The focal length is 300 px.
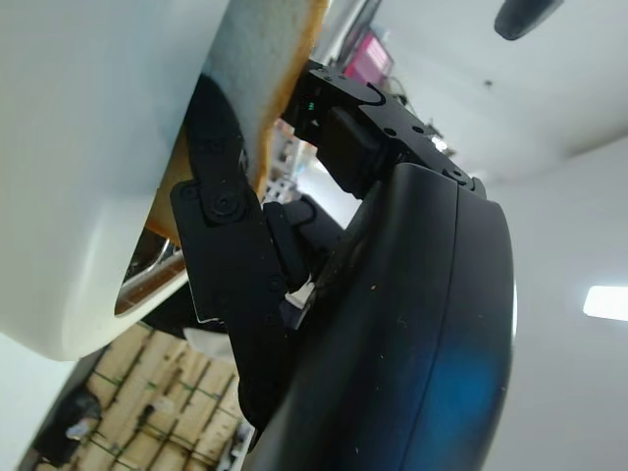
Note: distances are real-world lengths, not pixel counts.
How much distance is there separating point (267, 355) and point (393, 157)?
70 mm

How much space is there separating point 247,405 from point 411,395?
3.4 centimetres

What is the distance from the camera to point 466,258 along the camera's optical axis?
6.3 cm

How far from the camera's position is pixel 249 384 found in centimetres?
6.5

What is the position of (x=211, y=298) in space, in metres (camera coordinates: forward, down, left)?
(0.070, 0.016, 0.022)

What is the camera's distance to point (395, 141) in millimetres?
92

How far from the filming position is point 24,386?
40.1 cm

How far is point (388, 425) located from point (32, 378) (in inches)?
22.57

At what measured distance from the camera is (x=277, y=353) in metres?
0.07

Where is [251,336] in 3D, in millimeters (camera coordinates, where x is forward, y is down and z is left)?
(68, 24, 12)

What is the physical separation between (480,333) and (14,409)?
628mm

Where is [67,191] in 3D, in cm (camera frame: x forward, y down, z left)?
(8.2, -1.1, 6.7)

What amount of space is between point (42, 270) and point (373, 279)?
103 mm

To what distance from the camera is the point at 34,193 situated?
0.270ft

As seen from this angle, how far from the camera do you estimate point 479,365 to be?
0.05m

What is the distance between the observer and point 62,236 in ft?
0.29

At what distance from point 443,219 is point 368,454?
4.8 centimetres

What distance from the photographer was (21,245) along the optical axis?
90 millimetres
